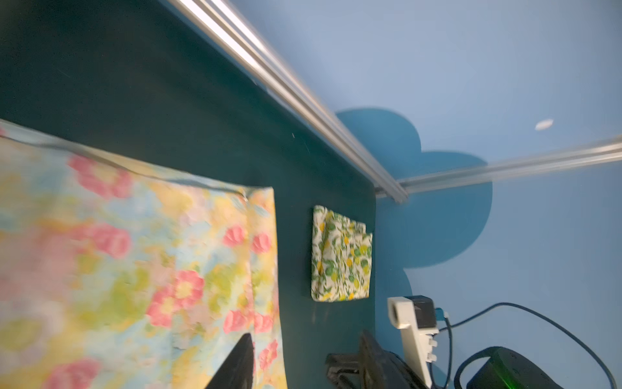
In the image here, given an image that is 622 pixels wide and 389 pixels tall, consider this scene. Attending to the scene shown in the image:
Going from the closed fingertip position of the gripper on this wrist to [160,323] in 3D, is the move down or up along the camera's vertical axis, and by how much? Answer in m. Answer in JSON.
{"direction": "down", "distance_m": 0.060}

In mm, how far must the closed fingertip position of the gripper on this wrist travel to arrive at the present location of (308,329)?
377

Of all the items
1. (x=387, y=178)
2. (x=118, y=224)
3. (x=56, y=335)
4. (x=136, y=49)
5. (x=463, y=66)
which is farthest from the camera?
(x=387, y=178)

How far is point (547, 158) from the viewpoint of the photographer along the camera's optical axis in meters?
0.523

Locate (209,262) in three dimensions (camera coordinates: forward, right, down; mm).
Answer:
(277, -125, 61)

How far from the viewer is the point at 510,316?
0.539m

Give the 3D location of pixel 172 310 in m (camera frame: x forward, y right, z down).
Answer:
(0.241, -0.150, 0.103)

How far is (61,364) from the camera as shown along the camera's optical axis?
0.172m

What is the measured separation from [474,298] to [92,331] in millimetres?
765

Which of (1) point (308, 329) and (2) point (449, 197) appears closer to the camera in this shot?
(1) point (308, 329)

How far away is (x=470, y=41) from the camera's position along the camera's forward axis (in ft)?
0.940

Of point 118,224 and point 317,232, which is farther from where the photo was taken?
point 317,232

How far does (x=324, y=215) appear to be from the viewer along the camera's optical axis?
1.536 ft

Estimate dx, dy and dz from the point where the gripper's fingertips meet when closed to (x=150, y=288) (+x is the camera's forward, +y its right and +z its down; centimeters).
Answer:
(13.0, -16.2, 2.4)

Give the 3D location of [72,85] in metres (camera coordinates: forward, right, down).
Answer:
(0.202, -0.218, -0.110)

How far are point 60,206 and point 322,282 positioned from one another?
0.373 metres

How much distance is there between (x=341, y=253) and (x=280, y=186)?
0.636 ft

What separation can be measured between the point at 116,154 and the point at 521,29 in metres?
0.486

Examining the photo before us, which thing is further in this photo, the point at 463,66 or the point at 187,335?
the point at 463,66

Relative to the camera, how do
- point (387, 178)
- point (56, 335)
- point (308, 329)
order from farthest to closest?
1. point (387, 178)
2. point (308, 329)
3. point (56, 335)

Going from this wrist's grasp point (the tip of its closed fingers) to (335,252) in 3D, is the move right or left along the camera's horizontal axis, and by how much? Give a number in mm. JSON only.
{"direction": "right", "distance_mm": 59}

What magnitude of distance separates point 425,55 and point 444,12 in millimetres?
53

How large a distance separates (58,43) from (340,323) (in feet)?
1.953

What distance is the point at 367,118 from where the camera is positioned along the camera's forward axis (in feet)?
1.476

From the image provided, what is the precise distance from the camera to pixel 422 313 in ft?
0.842

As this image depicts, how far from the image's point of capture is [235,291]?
0.294 metres

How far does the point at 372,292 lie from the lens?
2.217 ft
